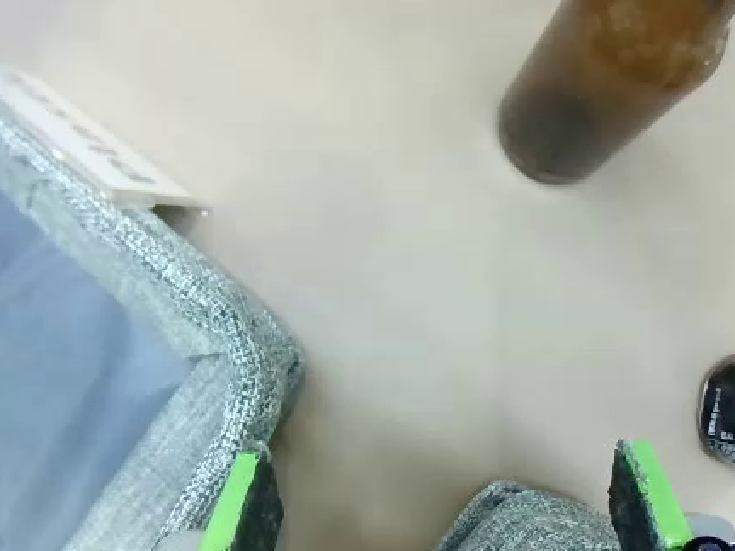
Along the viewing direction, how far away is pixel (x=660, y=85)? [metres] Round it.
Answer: 0.17 m
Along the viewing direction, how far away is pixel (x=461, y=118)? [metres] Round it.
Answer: 0.27 m
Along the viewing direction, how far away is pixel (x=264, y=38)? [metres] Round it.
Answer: 0.27 m
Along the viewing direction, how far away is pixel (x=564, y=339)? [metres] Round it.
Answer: 0.26 m
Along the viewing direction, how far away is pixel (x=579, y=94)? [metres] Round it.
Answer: 0.19 m
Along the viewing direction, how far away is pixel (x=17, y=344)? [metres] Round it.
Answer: 0.24 m
